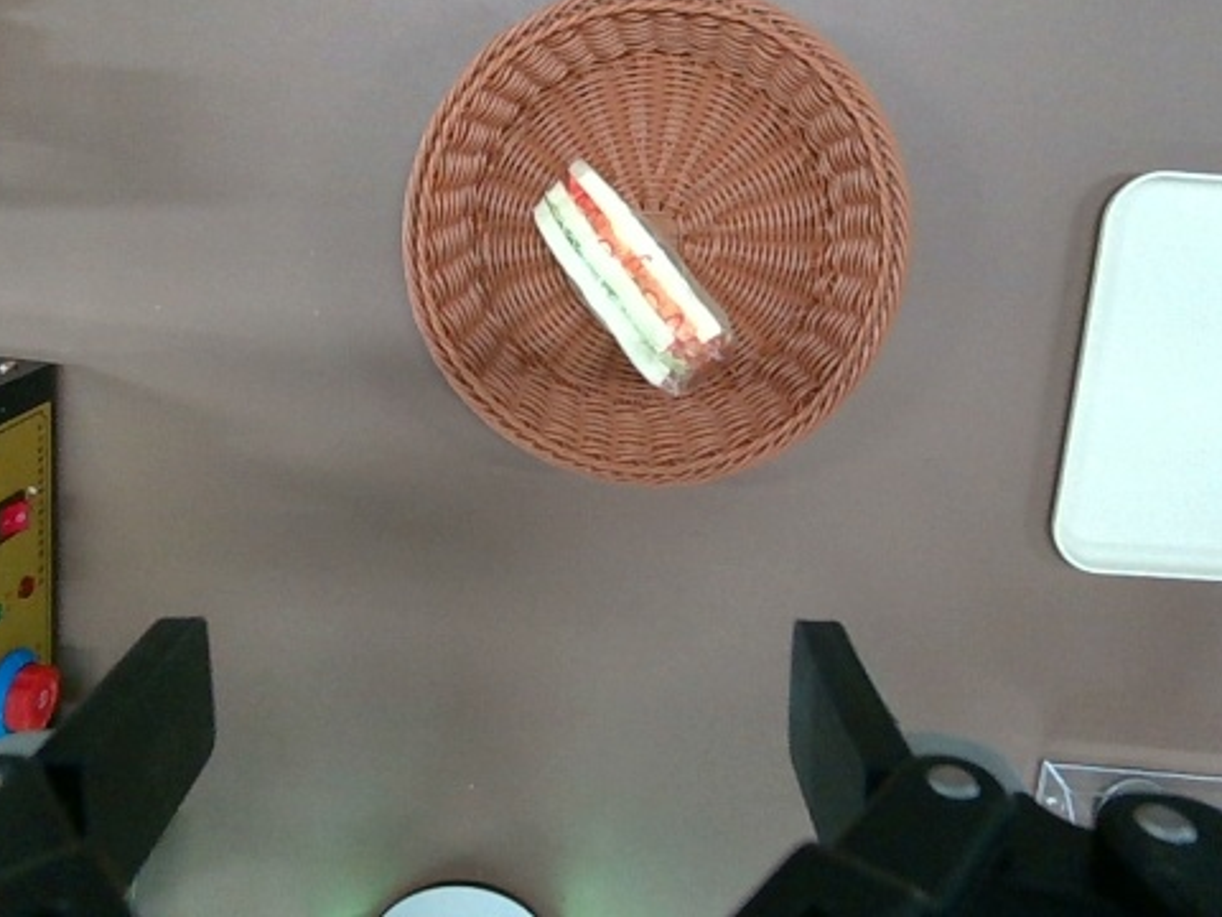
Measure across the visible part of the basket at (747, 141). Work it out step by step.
True span ≈ 28.8 cm
Edges: (406, 231), (907, 231)
Span in the image = 907 - 406 = 501 px
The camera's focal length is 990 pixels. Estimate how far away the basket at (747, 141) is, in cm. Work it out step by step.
Distance = focal length × true span / span in the image = 990 × 28.8 / 501 = 56.9 cm
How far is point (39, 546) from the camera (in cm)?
64.0
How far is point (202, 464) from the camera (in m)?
0.659
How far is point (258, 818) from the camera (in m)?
0.707
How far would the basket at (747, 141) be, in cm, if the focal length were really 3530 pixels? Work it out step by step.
Distance = focal length × true span / span in the image = 3530 × 28.8 / 501 = 202.9 cm
